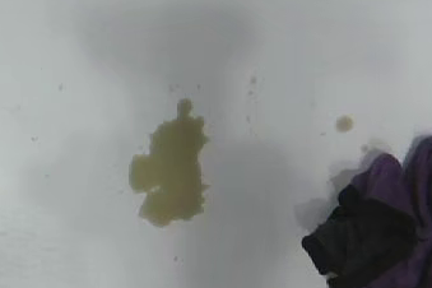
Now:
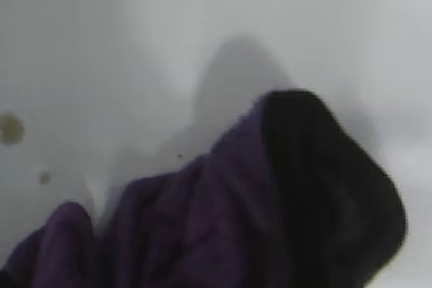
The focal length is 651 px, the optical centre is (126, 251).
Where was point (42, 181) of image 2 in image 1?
[363, 150]
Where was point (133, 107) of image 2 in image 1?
[422, 102]
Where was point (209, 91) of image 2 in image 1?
out of view
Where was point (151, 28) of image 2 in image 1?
out of view
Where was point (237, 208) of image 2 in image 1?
out of view
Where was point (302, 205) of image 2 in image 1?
out of view
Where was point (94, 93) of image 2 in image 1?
[398, 97]
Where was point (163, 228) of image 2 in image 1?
out of view
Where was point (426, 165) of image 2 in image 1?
out of view
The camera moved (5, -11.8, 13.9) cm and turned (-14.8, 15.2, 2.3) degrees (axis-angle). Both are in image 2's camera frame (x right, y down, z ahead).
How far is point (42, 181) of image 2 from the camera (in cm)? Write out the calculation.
Same point in image 1: (363, 150)
Lens distortion: small
With the camera's turn undone = (363, 150) rotated by (14.8, -15.2, -2.3) degrees = (183, -29)
Shift in y = -29 − 181 = -210 px
Pixels from centre = -29 − 251 = -280 px
Depth = (focal length × move down − pixels from centre × move ahead) / shift = (651 × (-11.8) − (-280) × 13.9) / (-210) = (-7681.8 − (-3892)) / (-210) = -3789.8 / (-210) = 18.0 cm
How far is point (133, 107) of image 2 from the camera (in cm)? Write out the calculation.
Same point in image 1: (422, 102)
Lens distortion: small
With the camera's turn undone = (422, 102) rotated by (14.8, -15.2, -2.3) degrees = (240, -79)
Shift in y = -79 − 107 = -186 px
Pixels from centre = -79 − 251 = -330 px
Depth = (focal length × move down − pixels from centre × move ahead) / shift = (651 × (-11.8) − (-330) × 13.9) / (-186) = (-7681.8 − (-4587)) / (-186) = -3094.8 / (-186) = 16.6 cm
